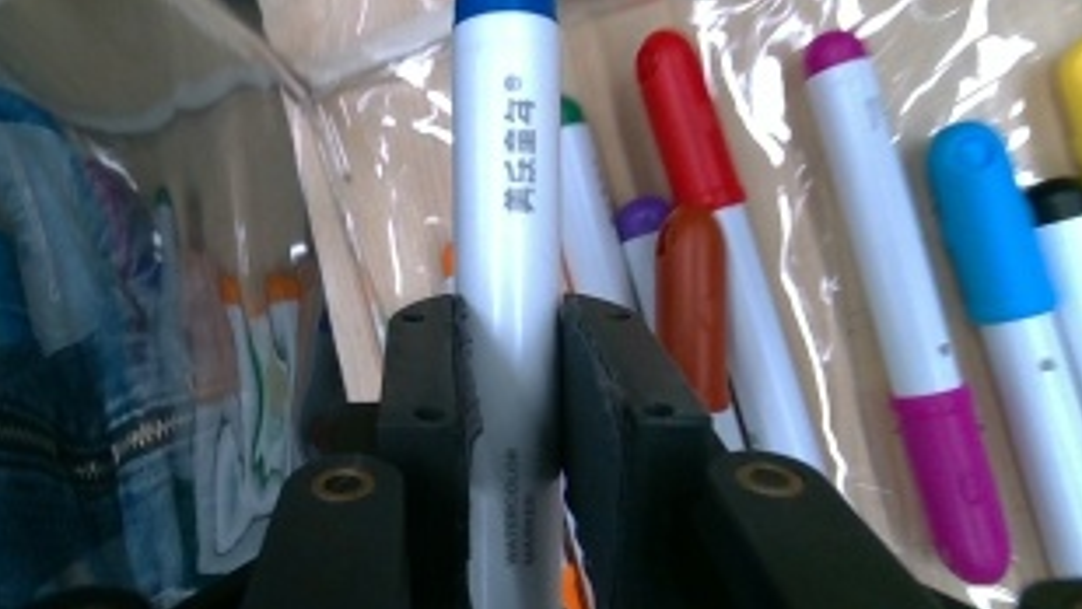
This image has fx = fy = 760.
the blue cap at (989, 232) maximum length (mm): 48
